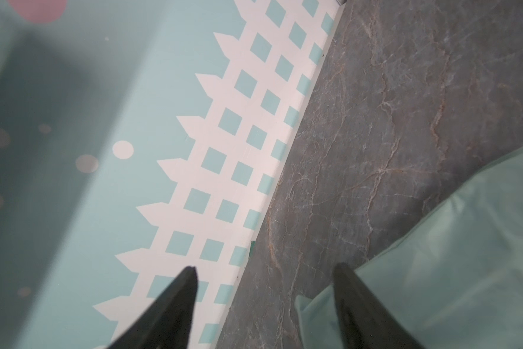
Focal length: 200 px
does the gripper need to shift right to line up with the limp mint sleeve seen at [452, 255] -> yes
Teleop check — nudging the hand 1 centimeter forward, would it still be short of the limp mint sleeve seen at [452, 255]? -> yes
